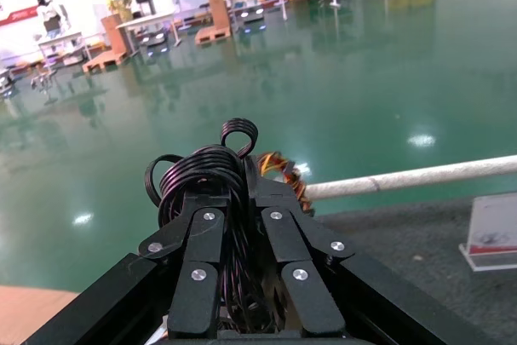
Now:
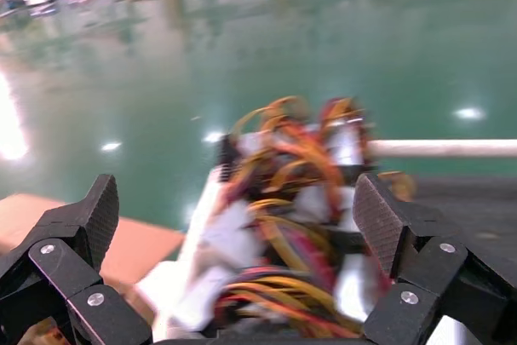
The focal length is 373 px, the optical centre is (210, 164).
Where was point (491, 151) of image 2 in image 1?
[411, 180]
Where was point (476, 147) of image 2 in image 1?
[398, 179]
